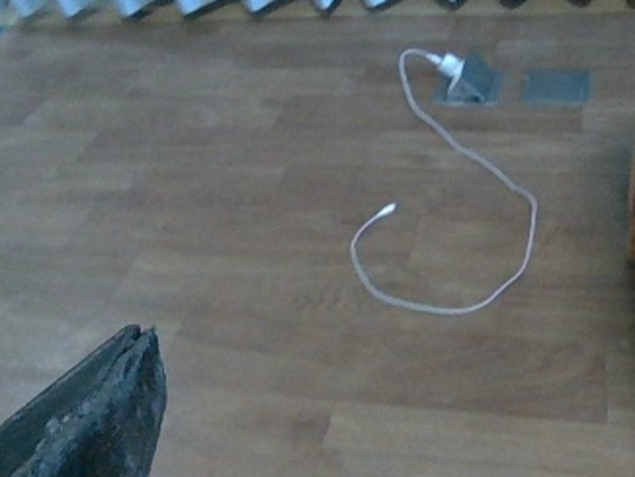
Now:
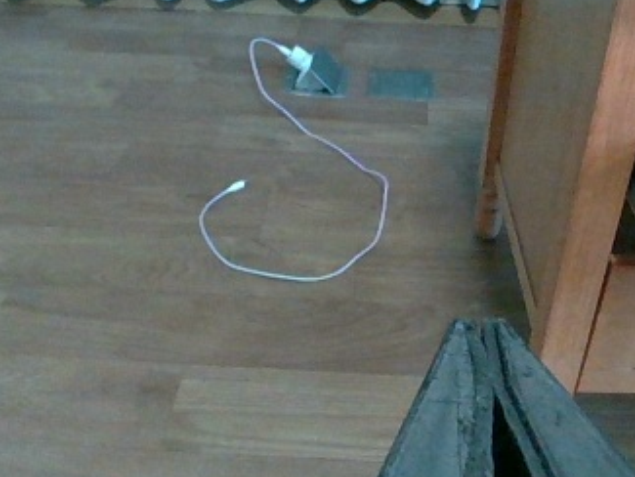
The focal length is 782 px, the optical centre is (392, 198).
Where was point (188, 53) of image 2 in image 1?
[345, 64]
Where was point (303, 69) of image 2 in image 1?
[454, 77]
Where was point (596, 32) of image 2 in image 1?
out of view
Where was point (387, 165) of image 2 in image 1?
[538, 181]
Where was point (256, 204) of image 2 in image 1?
[406, 228]
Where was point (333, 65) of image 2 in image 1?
[485, 70]
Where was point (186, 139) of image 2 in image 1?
[341, 159]
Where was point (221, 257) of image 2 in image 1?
[371, 286]
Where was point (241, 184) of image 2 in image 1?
[391, 207]
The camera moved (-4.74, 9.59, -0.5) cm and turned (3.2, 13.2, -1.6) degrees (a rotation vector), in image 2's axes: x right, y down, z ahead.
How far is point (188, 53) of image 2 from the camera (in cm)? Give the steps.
Same point in image 1: (345, 64)
Lens distortion: small
With the camera's turn undone = (345, 64) rotated by (-3.2, -13.2, 1.6) degrees = (163, 100)
Shift in y = 100 - 53 = 47 px
Pixels from centre = 100 - 198 = -98 px
Depth = (focal length * move down - pixels from centre * move ahead) / shift = (782 * 9.59 - (-98) * (-0.5)) / 47 = (7499.38 - 49) / 47 = 7450.38 / 47 = 158.5 cm
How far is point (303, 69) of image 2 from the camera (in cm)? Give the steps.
Same point in image 1: (454, 77)
Lens distortion: small
With the camera's turn undone = (454, 77) rotated by (-3.2, -13.2, 1.6) degrees = (276, 120)
Shift in y = 120 - 69 = 51 px
Pixels from centre = 120 - 198 = -78 px
Depth = (focal length * move down - pixels from centre * move ahead) / shift = (782 * 9.59 - (-78) * (-0.5)) / 51 = (7499.38 - 39) / 51 = 7460.38 / 51 = 146.3 cm
